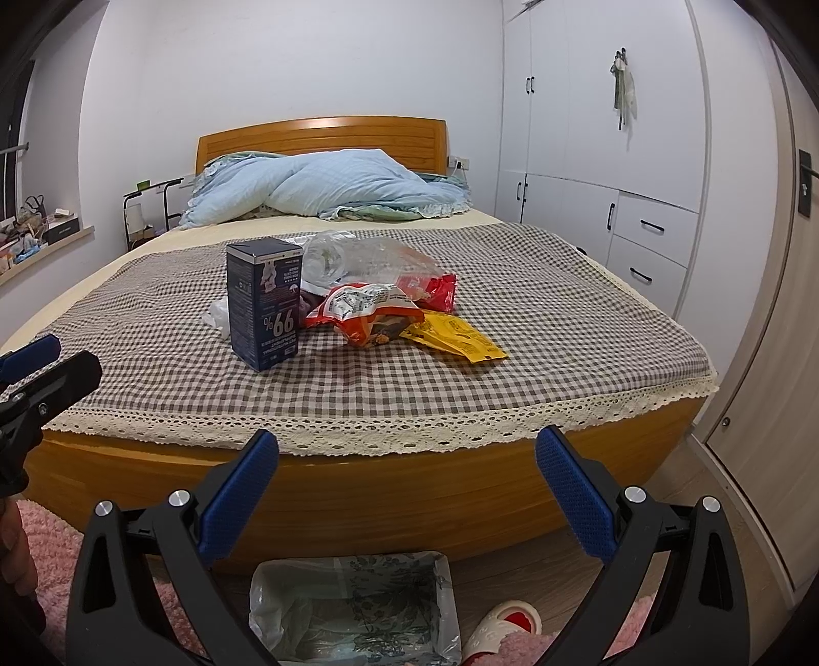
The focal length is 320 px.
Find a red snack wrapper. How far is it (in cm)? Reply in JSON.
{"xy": [371, 310], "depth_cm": 33.7}
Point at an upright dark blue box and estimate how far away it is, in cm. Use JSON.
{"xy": [264, 303], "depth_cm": 28.7}
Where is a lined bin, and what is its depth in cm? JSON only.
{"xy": [353, 607], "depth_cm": 40.5}
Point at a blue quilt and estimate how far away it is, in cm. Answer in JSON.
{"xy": [328, 190], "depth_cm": 120.0}
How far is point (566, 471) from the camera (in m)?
0.084
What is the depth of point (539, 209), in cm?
165.2
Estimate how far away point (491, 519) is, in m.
0.371
